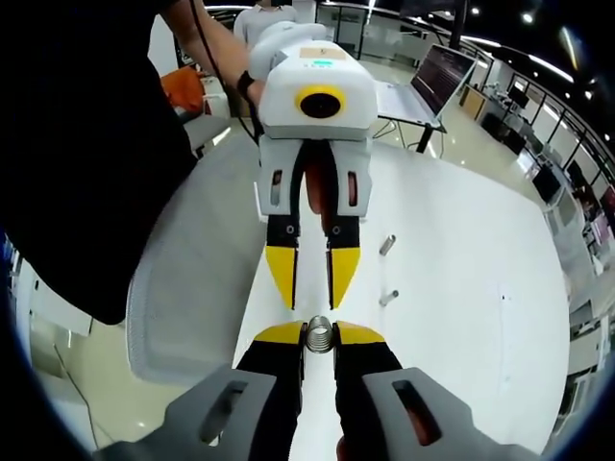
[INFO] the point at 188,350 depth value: 0.224 metres
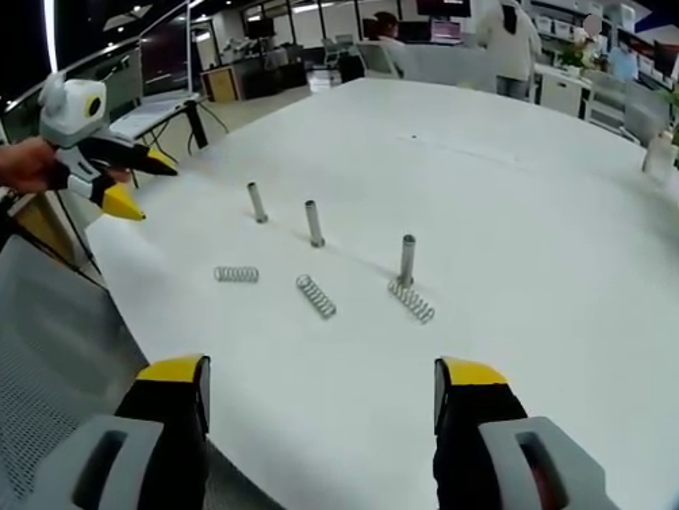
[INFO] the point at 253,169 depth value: 0.507 metres
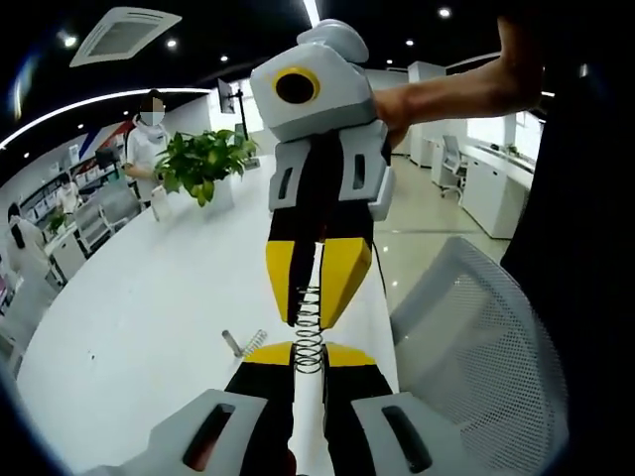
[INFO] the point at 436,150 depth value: 2.775 metres
